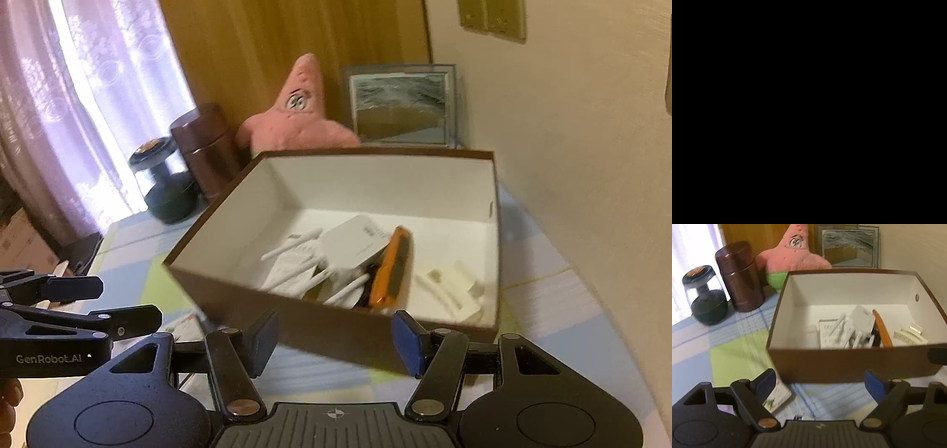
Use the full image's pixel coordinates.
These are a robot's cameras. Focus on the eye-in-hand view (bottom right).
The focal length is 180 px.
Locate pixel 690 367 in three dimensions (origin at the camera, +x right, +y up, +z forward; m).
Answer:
(-0.317, -0.085, 0.396)

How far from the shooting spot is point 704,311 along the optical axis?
0.450 m

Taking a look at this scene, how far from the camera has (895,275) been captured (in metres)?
0.409

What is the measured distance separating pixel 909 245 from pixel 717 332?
646mm

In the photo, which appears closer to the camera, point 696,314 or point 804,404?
point 804,404

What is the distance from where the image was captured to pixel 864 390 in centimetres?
33.2

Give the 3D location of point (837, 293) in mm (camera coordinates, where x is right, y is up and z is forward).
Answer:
(75, 116, 472)

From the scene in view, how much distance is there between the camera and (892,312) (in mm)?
464

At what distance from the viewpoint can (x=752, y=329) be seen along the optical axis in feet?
1.551

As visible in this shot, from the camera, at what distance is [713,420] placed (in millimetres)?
59

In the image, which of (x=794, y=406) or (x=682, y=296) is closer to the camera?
(x=794, y=406)

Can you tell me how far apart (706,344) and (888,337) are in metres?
0.470

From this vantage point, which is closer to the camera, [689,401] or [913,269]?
[689,401]

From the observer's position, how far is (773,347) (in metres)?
0.298

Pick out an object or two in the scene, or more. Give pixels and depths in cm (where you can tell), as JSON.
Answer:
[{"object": "dark glass jar", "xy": [706, 296]}, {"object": "pink star plush", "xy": [794, 248], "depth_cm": 48.5}, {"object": "brown canister", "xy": [739, 276], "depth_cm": 44.2}, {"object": "small white carton", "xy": [778, 396], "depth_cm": 31.2}]

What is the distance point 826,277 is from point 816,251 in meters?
0.222

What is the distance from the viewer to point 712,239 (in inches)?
42.23

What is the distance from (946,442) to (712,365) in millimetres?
463
